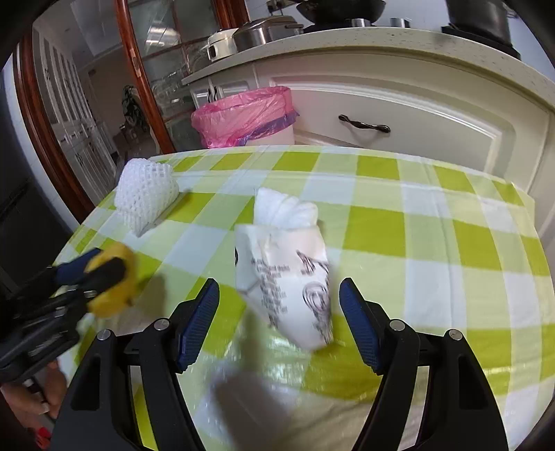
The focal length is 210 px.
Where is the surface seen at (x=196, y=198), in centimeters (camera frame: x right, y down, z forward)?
(-11.3, -4.3, 27.6)

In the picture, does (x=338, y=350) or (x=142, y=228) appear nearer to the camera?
(x=338, y=350)

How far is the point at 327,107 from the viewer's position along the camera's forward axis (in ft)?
1.442

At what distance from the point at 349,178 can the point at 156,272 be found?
0.241m

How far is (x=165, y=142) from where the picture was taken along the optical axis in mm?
1205

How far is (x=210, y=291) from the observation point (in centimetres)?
10.1

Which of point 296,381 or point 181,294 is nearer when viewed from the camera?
point 296,381

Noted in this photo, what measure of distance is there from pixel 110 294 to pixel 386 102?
483 millimetres

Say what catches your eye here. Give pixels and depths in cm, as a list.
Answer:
- tissue (284,210): 16.2 cm
- sponge (115,300): 12.4 cm
- crushed white paper cup (291,284): 10.7 cm

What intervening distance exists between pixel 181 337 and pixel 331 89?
510 mm

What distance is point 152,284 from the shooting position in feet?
0.602

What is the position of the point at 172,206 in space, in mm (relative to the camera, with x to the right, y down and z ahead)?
(-150, -32, 276)

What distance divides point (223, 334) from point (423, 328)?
0.469ft

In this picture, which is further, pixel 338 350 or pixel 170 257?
pixel 170 257

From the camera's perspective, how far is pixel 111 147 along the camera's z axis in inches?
133.75

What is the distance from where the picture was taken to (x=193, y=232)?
22.6 cm

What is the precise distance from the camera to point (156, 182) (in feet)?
0.751

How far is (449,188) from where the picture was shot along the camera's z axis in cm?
19.8
